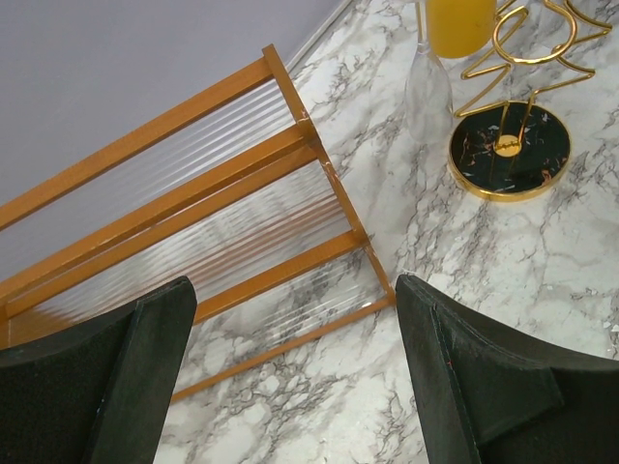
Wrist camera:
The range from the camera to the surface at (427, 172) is 0.568 meters.
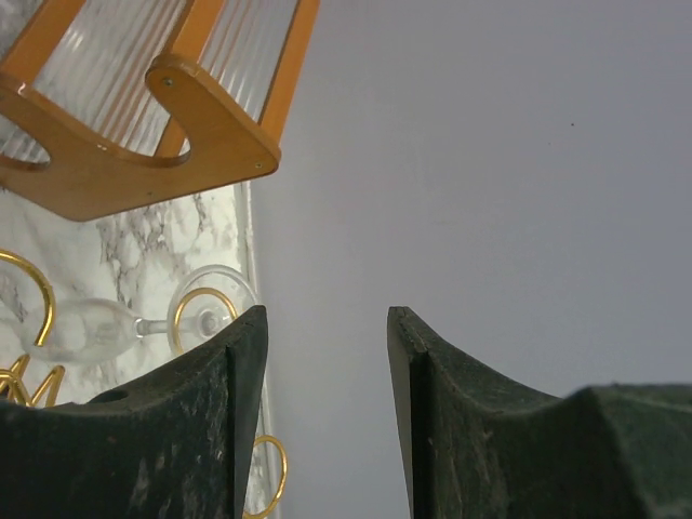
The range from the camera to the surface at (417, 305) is 0.593 meters.
